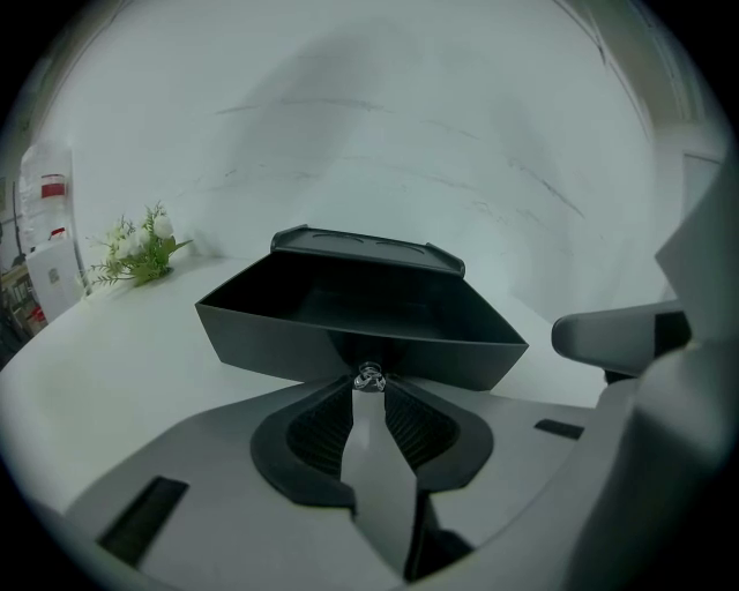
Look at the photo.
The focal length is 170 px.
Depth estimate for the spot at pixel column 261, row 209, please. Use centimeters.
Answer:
29.3cm
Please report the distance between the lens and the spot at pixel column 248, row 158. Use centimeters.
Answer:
24.6cm
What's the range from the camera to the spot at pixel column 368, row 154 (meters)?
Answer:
0.267m
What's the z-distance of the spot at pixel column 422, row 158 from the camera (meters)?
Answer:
0.274m
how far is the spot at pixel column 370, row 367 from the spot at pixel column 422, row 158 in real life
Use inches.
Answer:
14.1in
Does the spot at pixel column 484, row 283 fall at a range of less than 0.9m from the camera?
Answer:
yes
